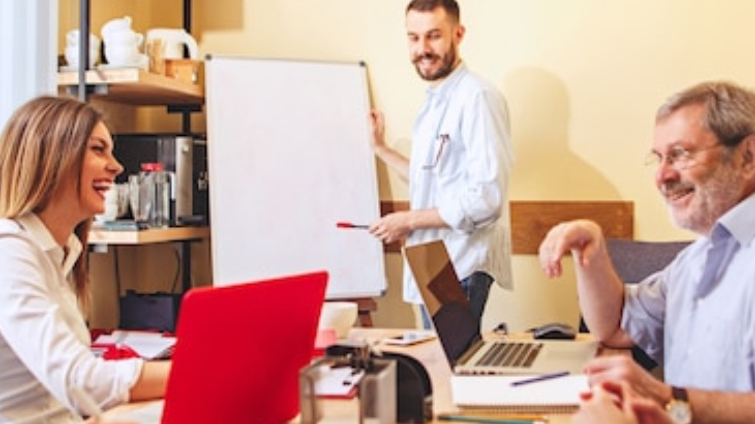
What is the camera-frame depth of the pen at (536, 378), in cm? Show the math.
Opposite edges: (511, 384), (569, 372)
Real size across the line of sight ≈ 10.7 cm
Apparent size = √((569 − 511)² + (384 − 372)²) = 59 px
Focal length ≈ 860 px
Depth = focal length × real size ÷ apparent size = 860 × 10.7 ÷ 59 = 156.0 cm
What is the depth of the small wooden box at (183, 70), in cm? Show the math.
Opposite edges: (163, 67), (203, 74)
Real size across the line of sight ≈ 15.5 cm
Apparent size = √((203 − 163)² + (74 − 67)²) = 41 px
Depth = focal length × real size ÷ apparent size = 860 × 15.5 ÷ 41 = 325.1 cm
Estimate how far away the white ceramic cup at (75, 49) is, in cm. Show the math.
Opposite edges: (78, 28), (78, 68)
Real size across the line of sight ≈ 13.8 cm
Apparent size = 68 − 28 = 40 px
Depth = focal length × real size ÷ apparent size = 860 × 13.8 ÷ 40 = 296.7 cm
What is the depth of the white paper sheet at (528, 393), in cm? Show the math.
Opposite edges: (450, 388), (588, 388)
Real size across the line of sight ≈ 23.2 cm
Apparent size = 588 − 450 = 138 px
Depth = focal length × real size ÷ apparent size = 860 × 23.2 ÷ 138 = 144.6 cm
